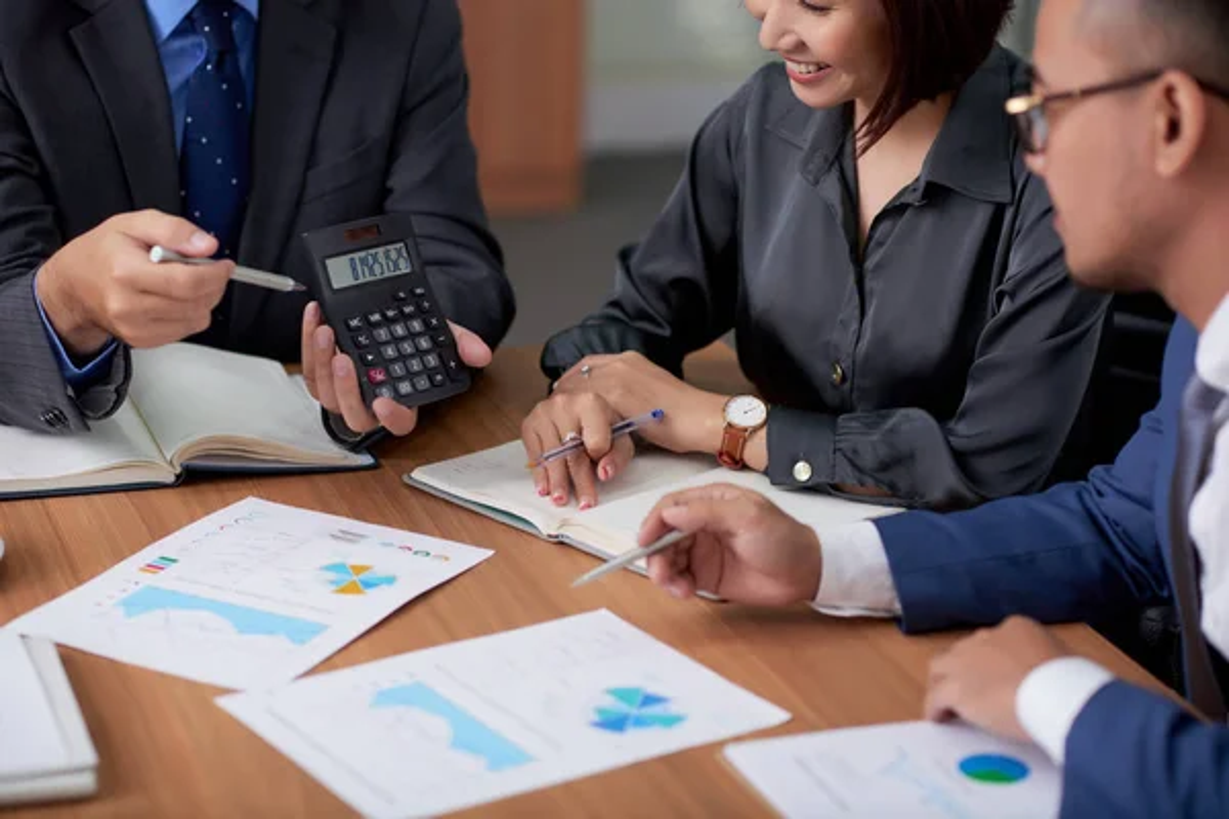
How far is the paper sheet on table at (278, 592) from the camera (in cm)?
129.8
